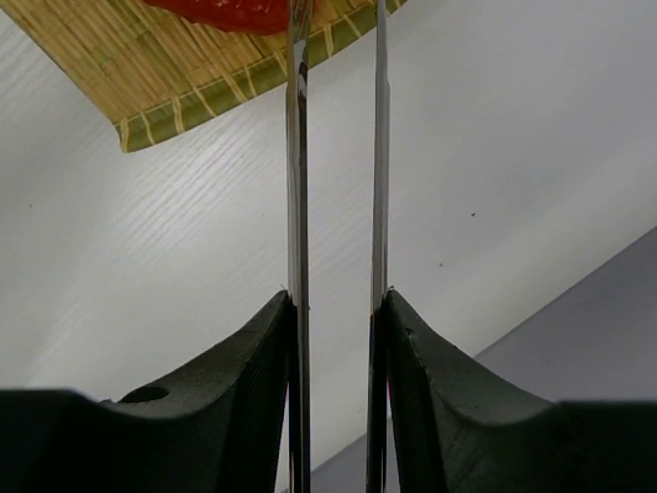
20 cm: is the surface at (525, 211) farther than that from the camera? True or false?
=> True
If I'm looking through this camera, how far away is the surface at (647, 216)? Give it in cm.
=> About 35.4 cm
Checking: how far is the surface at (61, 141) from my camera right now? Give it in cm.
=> About 26.5 cm
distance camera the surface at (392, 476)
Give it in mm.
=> About 437 mm
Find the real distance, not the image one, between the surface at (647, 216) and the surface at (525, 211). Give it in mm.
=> About 105 mm
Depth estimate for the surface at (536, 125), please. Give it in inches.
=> About 11.9 in
